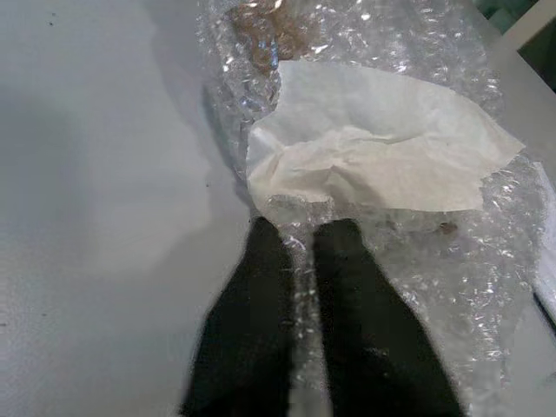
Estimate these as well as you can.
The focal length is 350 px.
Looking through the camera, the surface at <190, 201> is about 10.3 centimeters away.
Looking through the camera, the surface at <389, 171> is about 10.3 centimeters away.
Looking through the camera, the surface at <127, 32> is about 12.5 centimeters away.
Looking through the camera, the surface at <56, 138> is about 9.6 centimeters away.
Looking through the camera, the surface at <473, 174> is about 11.1 centimeters away.
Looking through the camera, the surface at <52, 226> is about 8.5 centimeters away.
